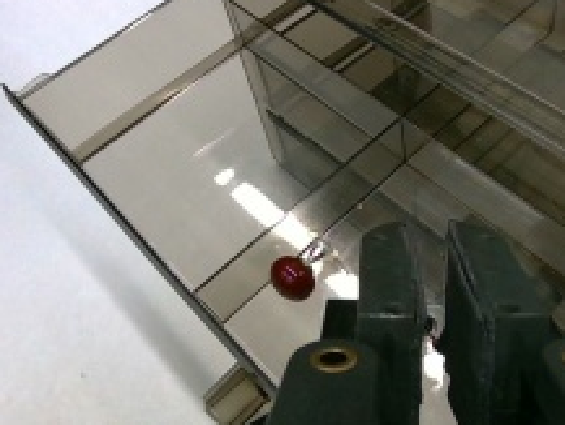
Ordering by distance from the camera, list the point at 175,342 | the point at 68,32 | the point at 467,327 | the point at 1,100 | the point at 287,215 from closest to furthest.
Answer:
1. the point at 467,327
2. the point at 175,342
3. the point at 287,215
4. the point at 1,100
5. the point at 68,32

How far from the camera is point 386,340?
7.7 cm

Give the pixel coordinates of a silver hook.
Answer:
(316, 254)

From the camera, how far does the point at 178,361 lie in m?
0.212

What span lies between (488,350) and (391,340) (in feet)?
0.044

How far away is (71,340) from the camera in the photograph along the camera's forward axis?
227mm

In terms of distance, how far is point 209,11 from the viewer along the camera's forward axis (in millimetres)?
178

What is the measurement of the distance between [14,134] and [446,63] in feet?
0.801

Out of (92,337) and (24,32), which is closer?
(92,337)

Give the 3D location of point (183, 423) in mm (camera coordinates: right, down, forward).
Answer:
(-33, 72, 198)

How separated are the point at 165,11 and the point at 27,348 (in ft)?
0.452

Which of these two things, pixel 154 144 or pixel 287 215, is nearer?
pixel 287 215

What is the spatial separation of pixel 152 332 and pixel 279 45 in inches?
4.53

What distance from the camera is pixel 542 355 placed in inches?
2.61

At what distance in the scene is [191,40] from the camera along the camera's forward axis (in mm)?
178

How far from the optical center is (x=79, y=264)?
24.7cm

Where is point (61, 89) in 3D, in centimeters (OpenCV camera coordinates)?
(-5.7, -3.2, 16.2)

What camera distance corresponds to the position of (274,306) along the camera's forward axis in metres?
0.216
